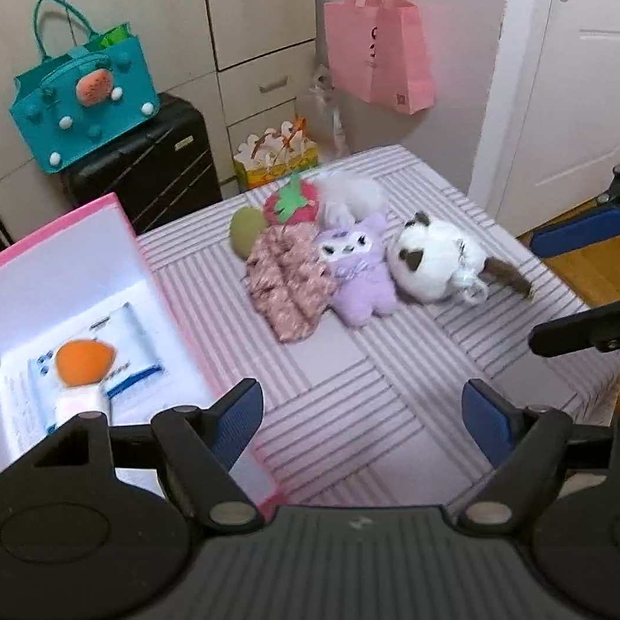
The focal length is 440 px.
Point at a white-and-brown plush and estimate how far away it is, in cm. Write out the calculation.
Pixel: (438, 261)
Edge pixels: (443, 300), (477, 238)
Size in the image = sqrt((477 - 443)^2 + (300 - 238)^2) = 71 px
Physical size: about 6.0 cm
Distance = focal length * physical size / size in the image = 440 * 6.0 / 71 = 37.2 cm
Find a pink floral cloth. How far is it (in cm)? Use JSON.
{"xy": [289, 281], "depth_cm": 34.6}
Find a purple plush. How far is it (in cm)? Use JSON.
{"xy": [359, 269], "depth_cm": 36.8}
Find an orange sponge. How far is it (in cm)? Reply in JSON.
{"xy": [82, 361], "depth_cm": 28.4}
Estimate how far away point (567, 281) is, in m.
1.239
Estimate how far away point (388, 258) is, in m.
0.370
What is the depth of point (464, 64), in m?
0.817
